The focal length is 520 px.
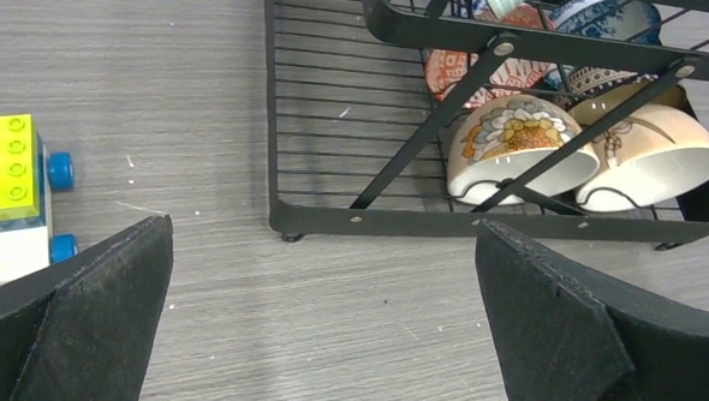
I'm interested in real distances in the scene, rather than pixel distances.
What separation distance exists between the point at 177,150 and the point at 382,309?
0.675 ft

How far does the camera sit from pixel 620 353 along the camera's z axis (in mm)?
79

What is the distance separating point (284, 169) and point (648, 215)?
0.366 metres

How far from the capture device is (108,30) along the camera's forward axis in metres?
0.434

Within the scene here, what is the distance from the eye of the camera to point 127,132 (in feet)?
1.323

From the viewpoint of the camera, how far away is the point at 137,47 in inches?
17.16

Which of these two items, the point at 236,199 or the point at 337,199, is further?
the point at 337,199

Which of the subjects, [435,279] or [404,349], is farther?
[435,279]

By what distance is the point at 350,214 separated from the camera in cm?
36.1

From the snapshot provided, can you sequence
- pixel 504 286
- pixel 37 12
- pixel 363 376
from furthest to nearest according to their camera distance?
1. pixel 37 12
2. pixel 363 376
3. pixel 504 286

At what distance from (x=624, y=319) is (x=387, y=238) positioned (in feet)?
1.171

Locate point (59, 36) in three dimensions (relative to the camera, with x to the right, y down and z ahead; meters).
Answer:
(-0.249, -0.139, 0.418)

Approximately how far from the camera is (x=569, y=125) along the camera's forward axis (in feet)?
1.246

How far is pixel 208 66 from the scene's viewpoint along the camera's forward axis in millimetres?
449

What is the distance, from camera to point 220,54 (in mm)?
458

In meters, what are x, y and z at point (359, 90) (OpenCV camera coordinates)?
(0.005, -0.104, 0.487)

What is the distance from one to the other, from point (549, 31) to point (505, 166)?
0.178 m

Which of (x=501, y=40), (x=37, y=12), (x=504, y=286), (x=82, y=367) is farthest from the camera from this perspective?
(x=37, y=12)

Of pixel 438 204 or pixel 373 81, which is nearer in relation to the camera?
pixel 438 204

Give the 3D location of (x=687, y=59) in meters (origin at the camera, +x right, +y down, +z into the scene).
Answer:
(0.151, -0.064, 0.237)

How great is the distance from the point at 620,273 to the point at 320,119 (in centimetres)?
31.0

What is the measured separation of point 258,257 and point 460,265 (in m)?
0.169

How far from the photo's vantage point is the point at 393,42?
0.695ft
